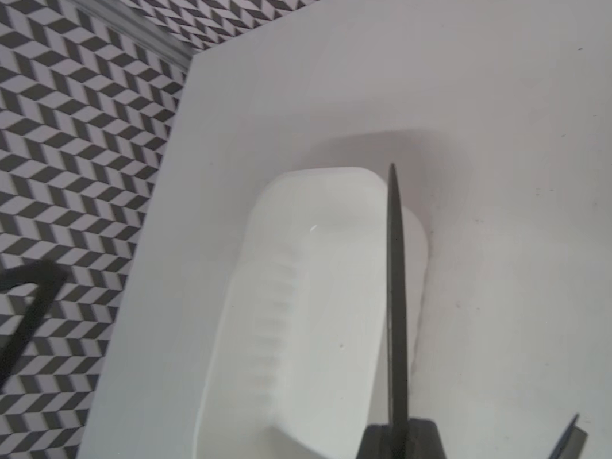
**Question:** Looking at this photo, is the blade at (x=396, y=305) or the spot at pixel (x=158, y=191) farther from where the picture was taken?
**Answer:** The spot at pixel (x=158, y=191)

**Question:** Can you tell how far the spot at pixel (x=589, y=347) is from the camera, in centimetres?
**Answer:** Approx. 19.9 cm

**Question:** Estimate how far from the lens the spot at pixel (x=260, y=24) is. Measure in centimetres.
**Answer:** Approx. 57.1 cm

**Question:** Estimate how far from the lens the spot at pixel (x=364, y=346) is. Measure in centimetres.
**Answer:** Approx. 29.4 cm

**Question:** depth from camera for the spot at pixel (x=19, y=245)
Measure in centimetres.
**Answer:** Approx. 62.8 cm

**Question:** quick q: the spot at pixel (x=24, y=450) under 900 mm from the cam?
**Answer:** Yes

